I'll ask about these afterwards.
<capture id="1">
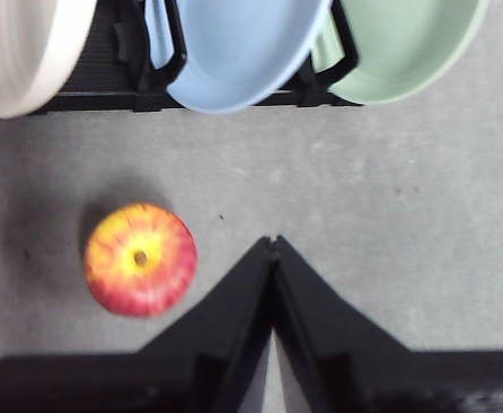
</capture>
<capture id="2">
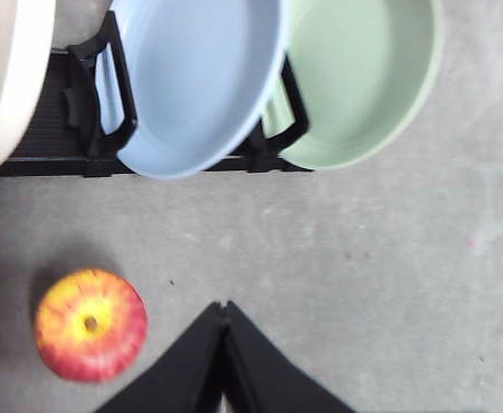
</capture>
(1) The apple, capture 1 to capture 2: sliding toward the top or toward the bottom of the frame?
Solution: Toward the bottom
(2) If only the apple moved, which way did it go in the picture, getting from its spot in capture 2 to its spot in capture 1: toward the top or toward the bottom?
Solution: Toward the top
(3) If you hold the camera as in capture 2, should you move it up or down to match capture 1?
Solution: Down
